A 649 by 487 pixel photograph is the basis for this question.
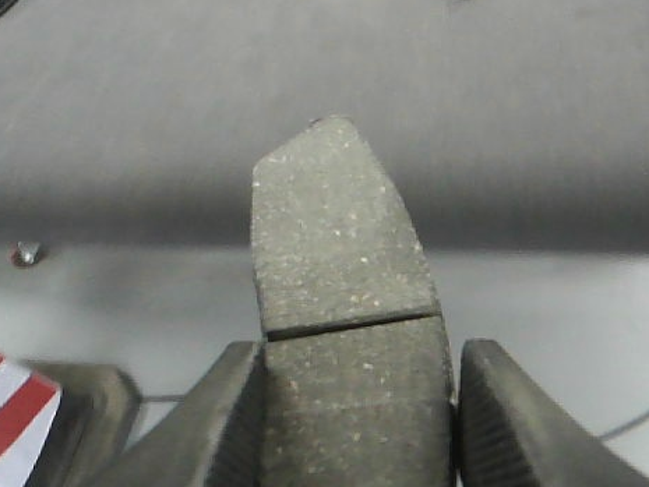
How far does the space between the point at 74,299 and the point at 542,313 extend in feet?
2.658

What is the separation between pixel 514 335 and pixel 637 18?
708mm

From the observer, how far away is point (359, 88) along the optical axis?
496 mm

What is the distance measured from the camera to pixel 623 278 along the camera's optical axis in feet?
3.680

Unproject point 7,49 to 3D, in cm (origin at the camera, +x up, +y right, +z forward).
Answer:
(17.3, -28.1, 63.0)

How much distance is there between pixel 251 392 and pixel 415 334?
1.23 inches

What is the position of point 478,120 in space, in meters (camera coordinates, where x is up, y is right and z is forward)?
(0.082, 0.102, 0.455)

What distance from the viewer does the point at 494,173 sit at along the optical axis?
1.421 ft

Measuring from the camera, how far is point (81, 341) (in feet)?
3.968

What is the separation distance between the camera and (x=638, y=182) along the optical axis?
0.410 m

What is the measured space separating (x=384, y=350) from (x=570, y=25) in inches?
17.55

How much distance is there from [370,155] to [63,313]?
1.207 meters

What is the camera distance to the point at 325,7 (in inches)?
22.52

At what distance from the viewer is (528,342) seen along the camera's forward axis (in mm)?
1103

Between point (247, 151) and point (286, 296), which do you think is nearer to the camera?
point (286, 296)

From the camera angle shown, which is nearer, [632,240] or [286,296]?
[286,296]

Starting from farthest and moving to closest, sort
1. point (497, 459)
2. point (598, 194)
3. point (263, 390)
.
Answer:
point (598, 194)
point (263, 390)
point (497, 459)

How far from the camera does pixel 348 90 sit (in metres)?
0.497

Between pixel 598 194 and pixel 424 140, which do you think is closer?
pixel 598 194

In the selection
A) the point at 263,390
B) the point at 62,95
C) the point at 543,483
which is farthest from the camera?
the point at 62,95

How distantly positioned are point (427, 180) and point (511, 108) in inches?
3.09

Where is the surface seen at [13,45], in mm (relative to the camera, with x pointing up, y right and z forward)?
(178, -278, 633)

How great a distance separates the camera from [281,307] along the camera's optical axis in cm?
12.7
